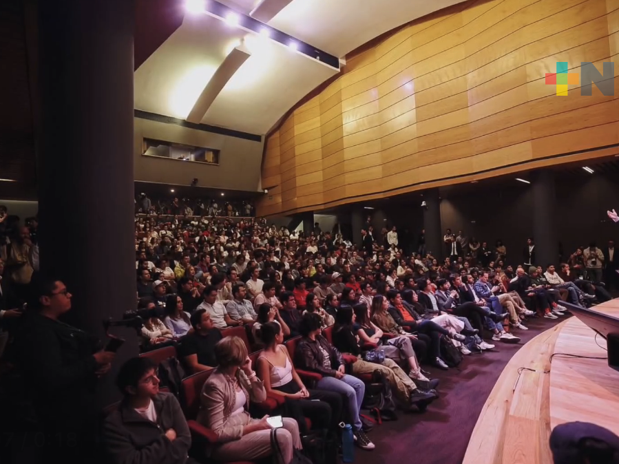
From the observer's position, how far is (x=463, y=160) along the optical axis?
8.70m

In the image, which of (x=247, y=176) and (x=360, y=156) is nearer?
(x=360, y=156)

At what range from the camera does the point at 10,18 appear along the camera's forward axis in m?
3.07

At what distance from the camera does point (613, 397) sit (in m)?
1.48

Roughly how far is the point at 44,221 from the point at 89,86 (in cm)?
86

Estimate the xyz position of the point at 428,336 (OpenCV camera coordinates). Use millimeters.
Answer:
(1336, 1170, 4115)

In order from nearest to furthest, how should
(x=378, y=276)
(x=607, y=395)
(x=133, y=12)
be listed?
(x=607, y=395) < (x=133, y=12) < (x=378, y=276)

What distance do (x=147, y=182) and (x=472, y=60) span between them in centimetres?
1083

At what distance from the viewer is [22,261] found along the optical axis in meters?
3.54

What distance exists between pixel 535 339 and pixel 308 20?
32.6ft

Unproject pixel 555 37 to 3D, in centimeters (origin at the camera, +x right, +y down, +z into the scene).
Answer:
(483, -382, 721)

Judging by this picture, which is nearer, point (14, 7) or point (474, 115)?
point (14, 7)

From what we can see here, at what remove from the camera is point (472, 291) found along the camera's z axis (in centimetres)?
598

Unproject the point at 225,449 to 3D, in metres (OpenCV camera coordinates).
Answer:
(-0.43, 1.11, 1.86)

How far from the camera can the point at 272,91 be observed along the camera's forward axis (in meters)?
12.9

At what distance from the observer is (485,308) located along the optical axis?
534 cm

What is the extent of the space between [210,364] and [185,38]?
32.1ft

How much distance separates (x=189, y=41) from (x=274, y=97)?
12.8ft

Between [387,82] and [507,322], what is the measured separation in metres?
7.57

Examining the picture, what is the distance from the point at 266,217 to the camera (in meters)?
16.2

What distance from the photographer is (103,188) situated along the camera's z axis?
223cm

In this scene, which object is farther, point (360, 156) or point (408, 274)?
point (360, 156)

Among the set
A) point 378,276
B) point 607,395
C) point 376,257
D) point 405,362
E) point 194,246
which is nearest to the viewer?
point 607,395
